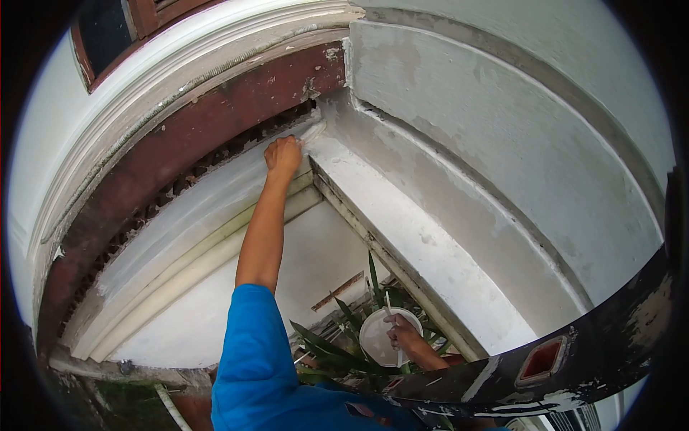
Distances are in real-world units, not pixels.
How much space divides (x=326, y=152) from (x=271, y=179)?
0.211 meters

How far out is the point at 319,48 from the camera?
276 mm

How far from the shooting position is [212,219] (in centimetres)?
53.1

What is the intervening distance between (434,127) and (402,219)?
212 mm

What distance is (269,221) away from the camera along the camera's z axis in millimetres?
377

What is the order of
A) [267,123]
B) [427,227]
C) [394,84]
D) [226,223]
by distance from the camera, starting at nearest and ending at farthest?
1. [394,84]
2. [427,227]
3. [267,123]
4. [226,223]

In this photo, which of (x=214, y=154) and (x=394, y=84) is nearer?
(x=394, y=84)

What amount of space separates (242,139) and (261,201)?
0.221 meters

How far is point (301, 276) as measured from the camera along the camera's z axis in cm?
139.1

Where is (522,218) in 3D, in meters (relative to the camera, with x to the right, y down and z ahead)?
(0.278, -0.007, 0.261)

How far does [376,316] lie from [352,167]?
0.431 meters

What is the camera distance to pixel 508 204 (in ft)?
0.900

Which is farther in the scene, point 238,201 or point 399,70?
point 238,201

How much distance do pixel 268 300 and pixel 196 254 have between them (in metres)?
0.465

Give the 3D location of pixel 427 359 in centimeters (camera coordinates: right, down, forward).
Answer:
(16.1, 26.7, 34.7)

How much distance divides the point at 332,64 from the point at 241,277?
40.0cm

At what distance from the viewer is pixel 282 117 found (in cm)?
52.3

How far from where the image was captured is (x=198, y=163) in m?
0.454

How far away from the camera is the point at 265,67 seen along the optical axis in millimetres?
254

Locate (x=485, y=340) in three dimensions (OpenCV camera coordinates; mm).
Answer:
(269, 225, 312)

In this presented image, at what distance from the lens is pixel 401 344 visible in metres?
0.390

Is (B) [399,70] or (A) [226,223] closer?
(B) [399,70]

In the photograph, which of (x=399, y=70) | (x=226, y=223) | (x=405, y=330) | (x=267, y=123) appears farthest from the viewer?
(x=226, y=223)
